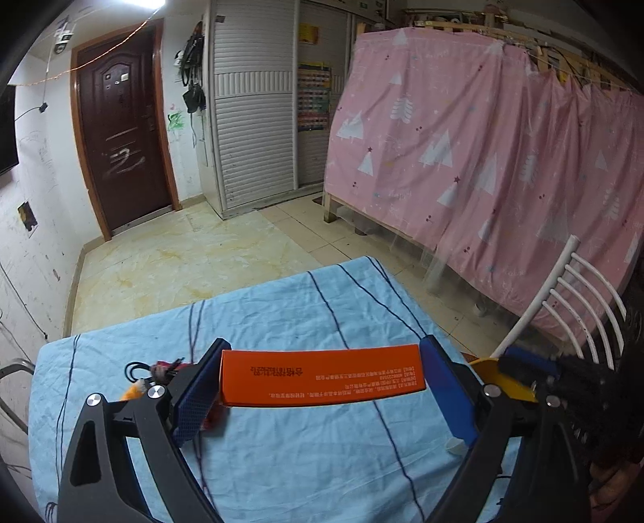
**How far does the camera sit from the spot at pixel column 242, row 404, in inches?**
The spot at pixel column 242, row 404 sits about 3.3 in away.

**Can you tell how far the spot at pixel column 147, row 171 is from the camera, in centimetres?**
I'd estimate 177.9 cm.

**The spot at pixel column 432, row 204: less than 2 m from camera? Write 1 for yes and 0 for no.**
1

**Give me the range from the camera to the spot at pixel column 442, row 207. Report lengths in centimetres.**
It's roughly 116.0 cm from the lens.

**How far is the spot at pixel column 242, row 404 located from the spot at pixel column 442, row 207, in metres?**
Close to 1.322 m.

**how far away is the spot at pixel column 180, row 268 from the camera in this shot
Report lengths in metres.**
It's roughly 1.480 m from the lens.

